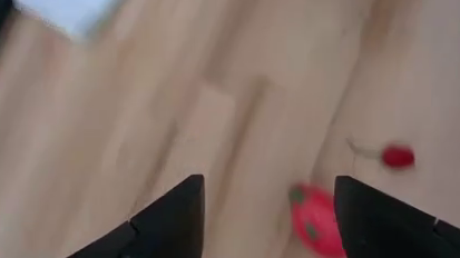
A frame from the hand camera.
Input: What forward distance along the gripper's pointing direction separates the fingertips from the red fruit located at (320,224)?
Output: 0.149 m.
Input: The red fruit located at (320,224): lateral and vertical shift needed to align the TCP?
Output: Right: 0.055 m, then down: 0.111 m.
